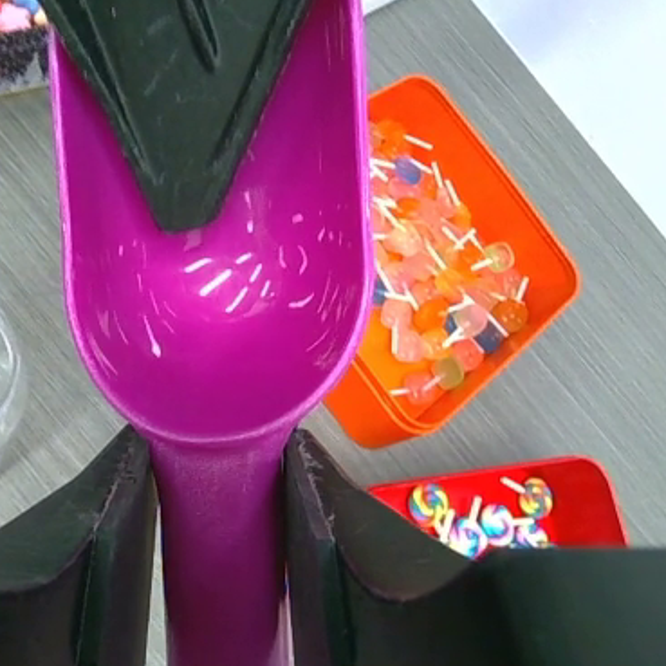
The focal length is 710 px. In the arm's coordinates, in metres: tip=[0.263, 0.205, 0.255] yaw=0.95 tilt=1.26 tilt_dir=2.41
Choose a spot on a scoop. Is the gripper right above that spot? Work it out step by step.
Scoop: pixel (215, 333)
Spot straight below the gripper: (222, 445)
Gap right in the image ≈ -0.003 m
Gap up in the image ≈ 0.023 m
Image right, in the arm's axes = (cos(yaw), sin(yaw)) = (cos(0.95), sin(0.95)) = (0.582, 0.813)
Image up, in the arm's axes = (-sin(yaw), cos(yaw)) = (-0.813, 0.582)
Move = gap right * image right + gap up * image up = -0.003 * (0.582, 0.813) + 0.023 * (-0.813, 0.582) = (-0.020, 0.011) m
Target = tip + move = (0.263, 0.205) + (-0.020, 0.011) = (0.243, 0.216) m
Distance to move = sqrt((-0.020)^2 + 0.011^2) = 0.023 m
Lined up (within 0.02 m)? 0.023 >= 0.02, so no
